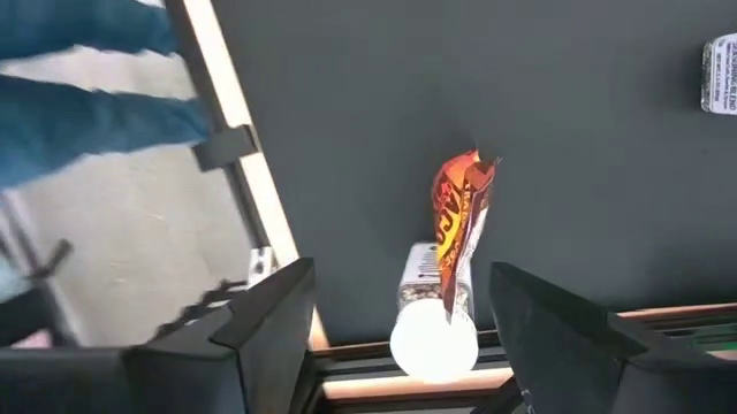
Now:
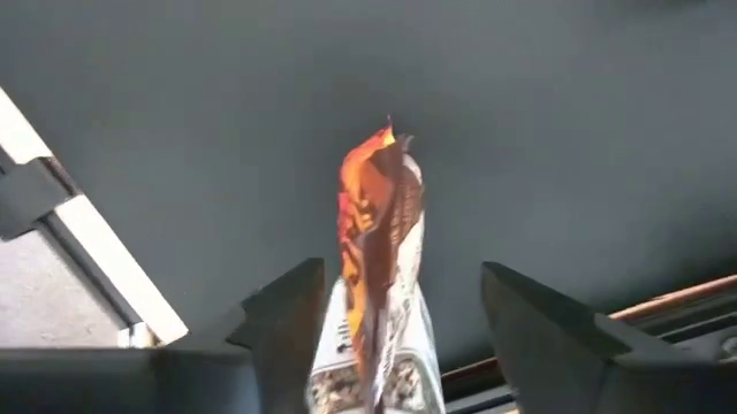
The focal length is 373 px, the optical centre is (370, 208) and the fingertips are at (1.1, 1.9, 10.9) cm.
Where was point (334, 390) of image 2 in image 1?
[416, 293]
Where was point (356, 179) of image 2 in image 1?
[461, 175]
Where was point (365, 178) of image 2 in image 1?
[469, 176]
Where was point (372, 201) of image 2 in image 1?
[473, 190]
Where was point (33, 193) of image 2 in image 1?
[233, 146]
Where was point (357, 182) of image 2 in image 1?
[461, 177]
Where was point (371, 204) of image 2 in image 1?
[471, 191]
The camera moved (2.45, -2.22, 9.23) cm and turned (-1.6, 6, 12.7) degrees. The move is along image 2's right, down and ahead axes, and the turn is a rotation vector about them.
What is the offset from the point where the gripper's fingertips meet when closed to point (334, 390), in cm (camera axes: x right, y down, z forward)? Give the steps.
Same point in image 1: (416, 293)
Lens distortion: small
Without the rotation = (416, 293) rotated by (1.6, -6, -12.7) degrees = (393, 274)
Parallax in y = 274 − 390 = -116 px
Pixels from centre = 274 − 208 = 66 px
Depth = (focal length × move down − pixels from centre × move ahead) / parallax = (373 × (-2.22) − 66 × 9.23) / (-116) = (-828.06 − 609.18) / (-116) = -1437.24 / (-116) = 12.4 cm
Right of the camera = (x − centre x) × depth / focal length = (334 − 370) × 12.4 / 373 = -1.2 cm
Down from the camera = (y − centre y) × depth / focal length = (390 − 208) × 12.4 / 373 = 6.1 cm
Offset = (right, down, depth) − fingertips = (-1.2, 6.1, 12.4) − (1.1, 1.9, 10.9) = (-2.3, 4.2, 1.5) cm
Between the fingers? no
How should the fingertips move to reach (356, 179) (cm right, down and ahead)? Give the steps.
Same point in image 1: (461, 175)
Lens distortion: small
Without the rotation = (461, 175) rotated by (1.6, -6, -12.7) degrees = (411, 151)
Parallax in x = 411 − 356 = 55 px
Pixels from centre = 411 − 370 = 41 px
Depth = (focal length × move right − pixels from centre × move ahead) / parallax = (373 × 2.45 − 41 × 9.23) / 55 = (913.85 − 378.43) / 55 = 535.42 / 55 = 9.7 cm
Right of the camera = (x − centre x) × depth / focal length = (356 − 370) × 9.7 / 373 = -0.4 cm
Down from the camera = (y − centre y) × depth / focal length = (179 − 208) × 9.7 / 373 = -0.8 cm
Offset = (right, down, depth) − fingertips = (-0.4, -0.8, 9.7) − (1.1, 1.9, 10.9) = (-1.5, -2.7, -1.2) cm
Between the fingers? no
